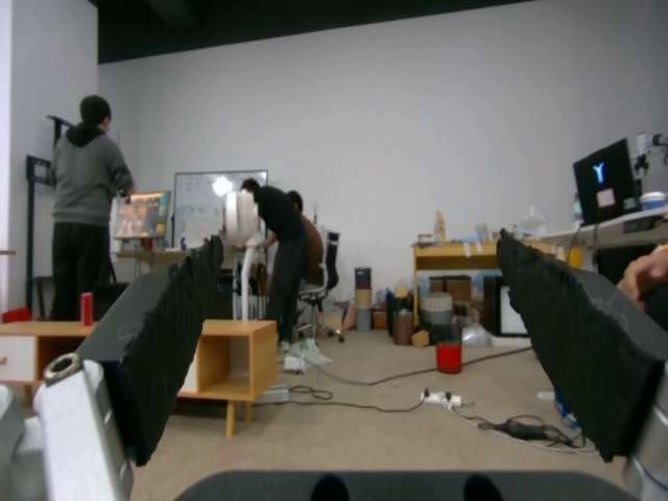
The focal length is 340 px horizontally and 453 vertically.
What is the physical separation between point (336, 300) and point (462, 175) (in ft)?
6.432

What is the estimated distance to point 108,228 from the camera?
2640 millimetres

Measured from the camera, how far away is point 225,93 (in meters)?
4.949

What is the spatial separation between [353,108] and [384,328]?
2.224 m

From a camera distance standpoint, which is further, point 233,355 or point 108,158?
point 108,158

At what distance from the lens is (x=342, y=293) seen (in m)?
4.388

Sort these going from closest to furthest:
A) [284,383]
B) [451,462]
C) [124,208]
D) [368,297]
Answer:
1. [451,462]
2. [284,383]
3. [124,208]
4. [368,297]

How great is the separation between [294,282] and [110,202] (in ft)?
5.162

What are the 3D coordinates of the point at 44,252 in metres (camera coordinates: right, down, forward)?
(-3.033, 0.007, 3.525)

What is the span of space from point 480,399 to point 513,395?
8.36 inches

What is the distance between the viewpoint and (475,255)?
11.295 feet

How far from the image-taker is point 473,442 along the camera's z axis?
1523 millimetres

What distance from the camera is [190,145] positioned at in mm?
4972

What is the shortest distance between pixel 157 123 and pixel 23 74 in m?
1.731

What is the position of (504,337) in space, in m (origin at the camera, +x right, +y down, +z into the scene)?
(1.633, 0.612, 3.236)

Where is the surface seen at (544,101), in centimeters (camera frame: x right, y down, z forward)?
(256.1, -137.3, 410.7)

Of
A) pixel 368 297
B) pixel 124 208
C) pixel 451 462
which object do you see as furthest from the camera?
pixel 368 297

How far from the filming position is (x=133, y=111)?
5.170 metres

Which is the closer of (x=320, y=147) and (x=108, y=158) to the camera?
(x=108, y=158)

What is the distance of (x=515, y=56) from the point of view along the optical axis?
13.855 ft

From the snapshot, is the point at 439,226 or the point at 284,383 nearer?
the point at 284,383

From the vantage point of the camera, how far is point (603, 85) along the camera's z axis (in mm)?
3995

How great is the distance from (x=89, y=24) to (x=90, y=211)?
281.8 centimetres
